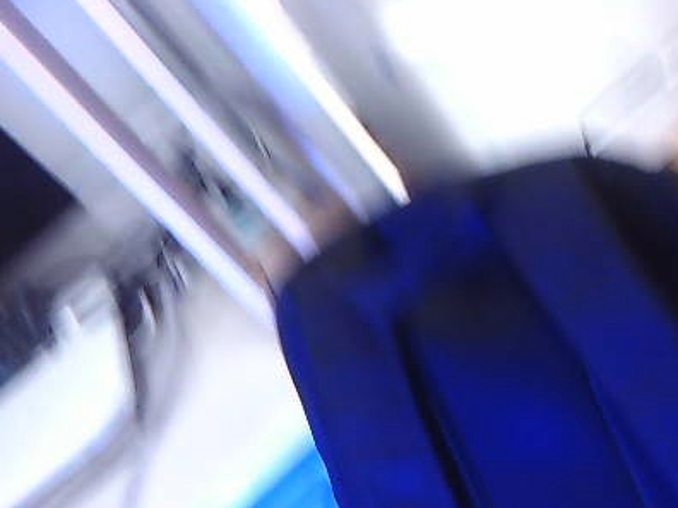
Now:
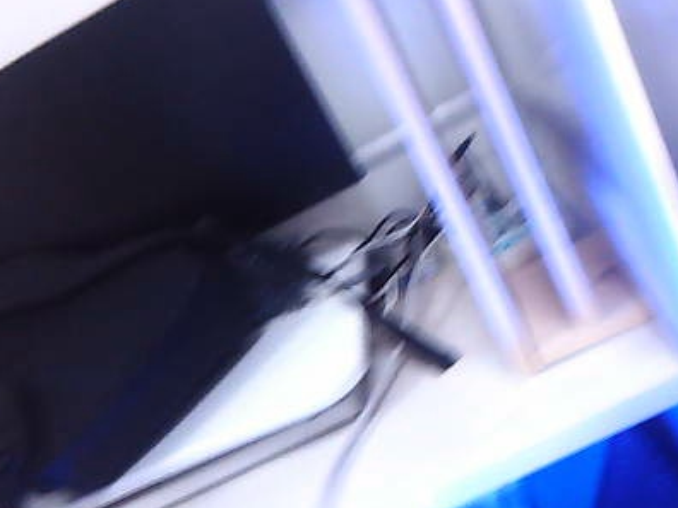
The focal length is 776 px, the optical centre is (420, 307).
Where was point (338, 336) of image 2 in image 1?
[98, 367]
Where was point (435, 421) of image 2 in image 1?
[218, 417]
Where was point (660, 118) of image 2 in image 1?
[343, 65]
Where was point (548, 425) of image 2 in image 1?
hidden
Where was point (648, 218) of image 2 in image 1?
[345, 157]
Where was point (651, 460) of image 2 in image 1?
hidden
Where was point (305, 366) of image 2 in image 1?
[70, 409]
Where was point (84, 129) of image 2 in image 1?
out of view
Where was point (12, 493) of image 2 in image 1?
out of view
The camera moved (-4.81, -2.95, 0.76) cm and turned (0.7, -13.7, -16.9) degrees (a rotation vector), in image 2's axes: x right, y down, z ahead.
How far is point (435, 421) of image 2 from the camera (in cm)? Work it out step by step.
Same point in image 1: (218, 417)
Lens distortion: small
Without the rotation = (218, 417) rotated by (-0.7, 13.7, 16.9) degrees = (382, 388)
Parallax in x = 382 − 435 = -53 px
Pixels from centre = 382 − 420 = -38 px
Depth = (focal length × move right − pixels from centre × move ahead) ÷ parallax = (776 × (-4.81) − (-38) × 0.76) ÷ (-53) = (-3732.56 − (-28.88)) ÷ (-53) = -3703.68 ÷ (-53) = 69.9 cm
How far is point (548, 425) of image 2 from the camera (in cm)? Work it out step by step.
Same point in image 1: hidden, so can't triangulate
Depth ≈ 62.3 cm
